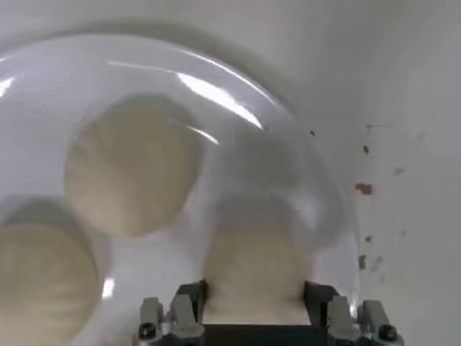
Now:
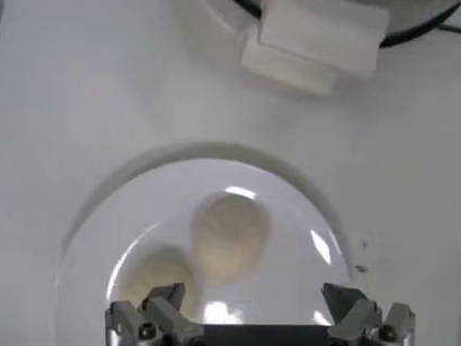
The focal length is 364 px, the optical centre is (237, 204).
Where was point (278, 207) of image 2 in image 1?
[212, 109]
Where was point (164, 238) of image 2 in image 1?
[32, 189]
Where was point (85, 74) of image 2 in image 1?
out of view
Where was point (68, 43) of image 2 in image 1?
out of view
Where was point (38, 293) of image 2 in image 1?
out of view
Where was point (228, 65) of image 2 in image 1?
out of view
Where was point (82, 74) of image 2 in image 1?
out of view
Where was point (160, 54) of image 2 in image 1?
out of view
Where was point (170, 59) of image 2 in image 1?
out of view
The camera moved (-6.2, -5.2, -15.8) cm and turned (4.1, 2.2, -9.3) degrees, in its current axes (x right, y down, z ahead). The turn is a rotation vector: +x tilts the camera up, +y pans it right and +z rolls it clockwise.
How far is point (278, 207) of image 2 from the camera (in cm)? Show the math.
Same point in image 1: (212, 109)
Lens distortion: small
Without the rotation = (212, 109) rotated by (-4.1, -2.2, 9.3) degrees = (212, 132)
Shift in y = 132 − 207 = -75 px
Pixels from centre = 132 − 204 = -72 px
Depth = (focal length × move down − pixels from centre × move ahead) / shift = (364 × (-5.2) − (-72) × (-15.8)) / (-75) = (-1892.8 − 1137.6) / (-75) = -3030.4 / (-75) = 40.4 cm
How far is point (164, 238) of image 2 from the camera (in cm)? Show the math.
Same point in image 1: (32, 189)
Lens distortion: small
Without the rotation = (32, 189) rotated by (-4.1, -2.2, 9.3) degrees = (17, 180)
Shift in x = 17 − 164 = -147 px
Pixels from centre = 17 − 237 = -220 px
Depth = (focal length × move right − pixels from centre × move ahead) / shift = (364 × (-6.2) − (-220) × (-15.8)) / (-147) = (-2256.8 − 3476) / (-147) = -5732.8 / (-147) = 39.0 cm
